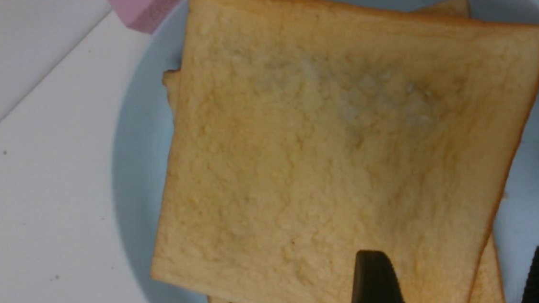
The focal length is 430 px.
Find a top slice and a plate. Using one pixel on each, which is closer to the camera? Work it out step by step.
Top slice: at (344, 156), depth: about 16.2 cm
Plate: at (139, 156), depth: about 19.5 cm
Compare the depths: 16.2 < 19.5
Answer: top slice
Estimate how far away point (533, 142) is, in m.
0.16
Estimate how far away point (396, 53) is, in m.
0.15
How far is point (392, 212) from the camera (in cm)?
15.4
